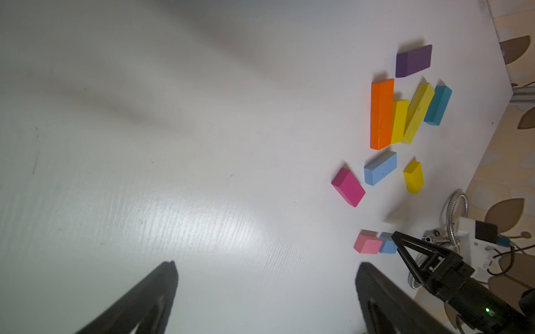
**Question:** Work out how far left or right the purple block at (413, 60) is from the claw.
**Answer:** Right: 205 mm

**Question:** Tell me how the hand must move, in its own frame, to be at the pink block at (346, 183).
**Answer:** Right: 112 mm / down: 52 mm / forward: 163 mm

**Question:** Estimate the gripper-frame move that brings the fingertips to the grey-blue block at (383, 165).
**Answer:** Right: 183 mm / down: 43 mm / forward: 200 mm

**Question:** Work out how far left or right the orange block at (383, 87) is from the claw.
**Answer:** Right: 155 mm

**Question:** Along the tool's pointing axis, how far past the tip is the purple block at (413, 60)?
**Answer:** 232 mm

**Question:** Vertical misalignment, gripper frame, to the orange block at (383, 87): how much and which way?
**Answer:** Up: 64 mm

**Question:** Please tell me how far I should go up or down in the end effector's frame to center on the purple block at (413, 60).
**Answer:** Up: 94 mm

